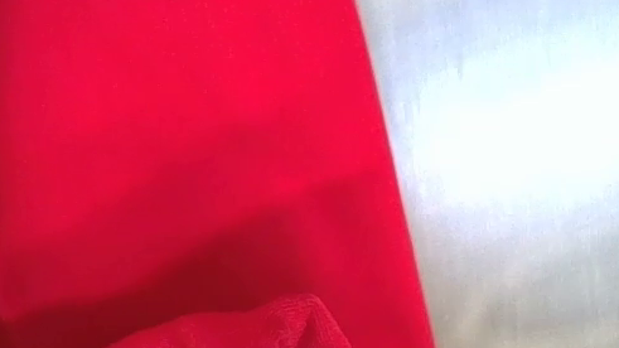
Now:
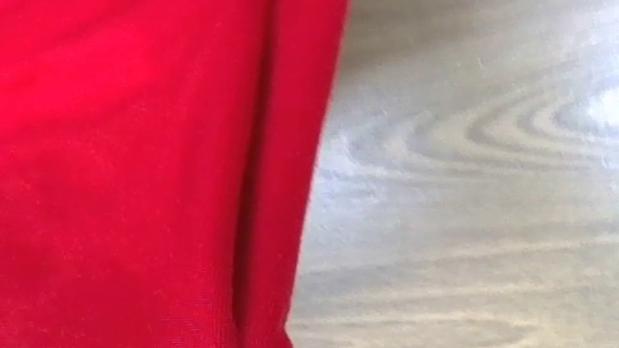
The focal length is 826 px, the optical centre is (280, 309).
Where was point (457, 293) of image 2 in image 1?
out of view
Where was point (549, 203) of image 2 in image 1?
out of view
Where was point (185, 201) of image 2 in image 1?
out of view
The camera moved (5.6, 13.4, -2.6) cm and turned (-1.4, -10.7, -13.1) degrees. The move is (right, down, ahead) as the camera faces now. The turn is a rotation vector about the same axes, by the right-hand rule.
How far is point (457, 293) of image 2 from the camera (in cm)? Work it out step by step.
In image 1: out of view, so can't triangulate
Depth by eye ≈ 29.5 cm
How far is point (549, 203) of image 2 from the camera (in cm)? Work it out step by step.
In image 1: out of view, so can't triangulate
Depth by eye ≈ 27.1 cm
